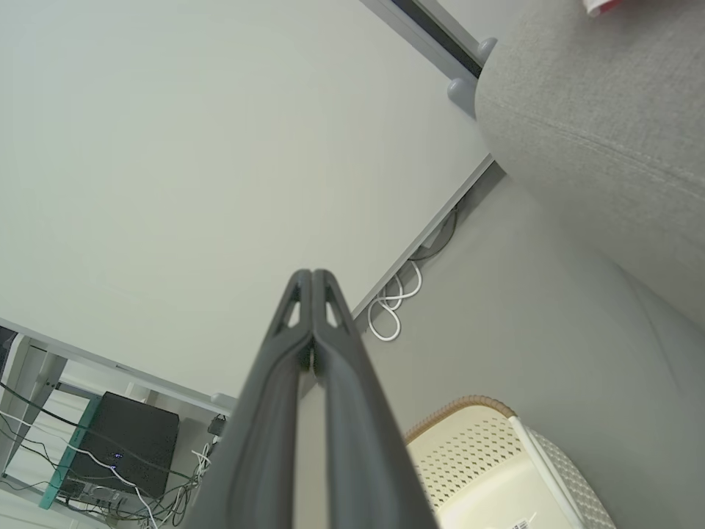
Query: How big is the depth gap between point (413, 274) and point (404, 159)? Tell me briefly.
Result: Something like 19cm.
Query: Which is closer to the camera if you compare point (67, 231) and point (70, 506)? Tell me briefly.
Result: Point (67, 231) is nearer the lens.
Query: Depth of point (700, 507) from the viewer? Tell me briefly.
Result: The camera is 37cm from point (700, 507).
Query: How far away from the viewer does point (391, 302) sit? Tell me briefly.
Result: I'd estimate 95cm.
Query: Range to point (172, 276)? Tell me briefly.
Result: Point (172, 276) sits about 78cm away.
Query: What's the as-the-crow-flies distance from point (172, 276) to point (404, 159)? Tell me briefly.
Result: Just about 56cm.
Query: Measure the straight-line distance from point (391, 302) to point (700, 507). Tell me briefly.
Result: Straight line: 65cm.
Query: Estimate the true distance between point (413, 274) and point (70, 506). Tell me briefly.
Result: Just about 202cm.
